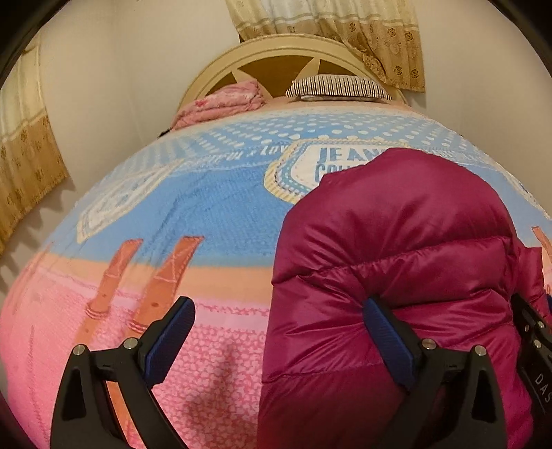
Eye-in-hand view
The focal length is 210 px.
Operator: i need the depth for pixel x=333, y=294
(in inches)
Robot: Approx. 4.0 inches
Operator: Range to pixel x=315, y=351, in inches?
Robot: Approx. 3.5 inches
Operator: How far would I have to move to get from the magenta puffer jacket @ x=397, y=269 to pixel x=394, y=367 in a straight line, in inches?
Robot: Approx. 1.8 inches
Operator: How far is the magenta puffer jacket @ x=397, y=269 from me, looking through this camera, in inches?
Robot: Approx. 3.6 inches
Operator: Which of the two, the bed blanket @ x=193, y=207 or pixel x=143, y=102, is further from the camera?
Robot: Pixel x=143, y=102
